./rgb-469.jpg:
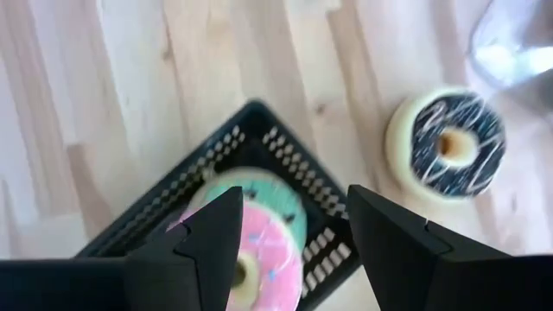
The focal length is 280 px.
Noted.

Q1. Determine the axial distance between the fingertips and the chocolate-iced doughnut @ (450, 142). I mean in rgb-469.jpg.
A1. About 8.5 cm.

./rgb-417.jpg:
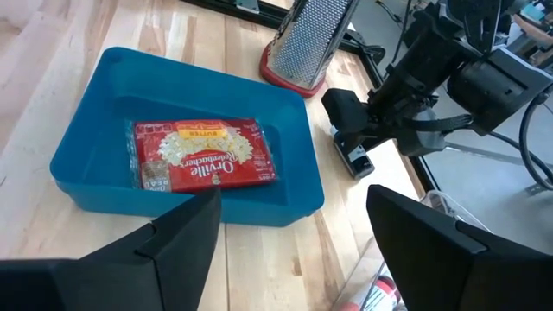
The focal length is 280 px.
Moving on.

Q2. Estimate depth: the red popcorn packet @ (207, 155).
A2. About 34.0 cm.

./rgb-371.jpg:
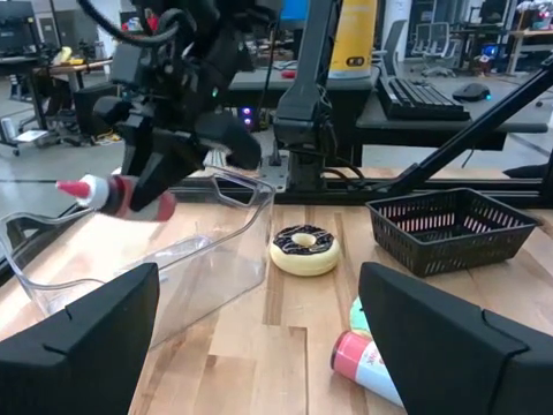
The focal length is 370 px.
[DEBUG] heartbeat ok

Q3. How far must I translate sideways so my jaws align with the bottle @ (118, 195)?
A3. Left by 10.7 cm.

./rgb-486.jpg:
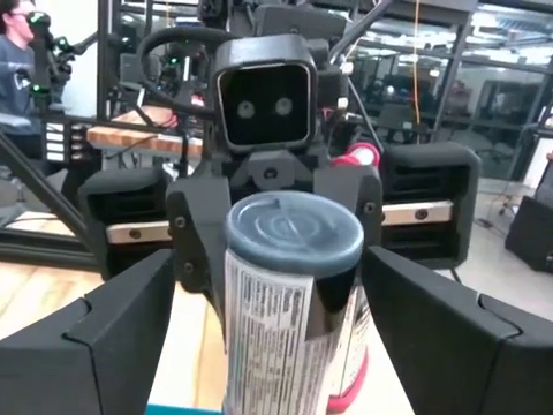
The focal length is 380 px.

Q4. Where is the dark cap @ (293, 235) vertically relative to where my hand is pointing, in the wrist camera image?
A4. Up by 2.0 cm.

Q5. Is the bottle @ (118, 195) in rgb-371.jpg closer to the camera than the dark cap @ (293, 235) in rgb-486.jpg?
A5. No.

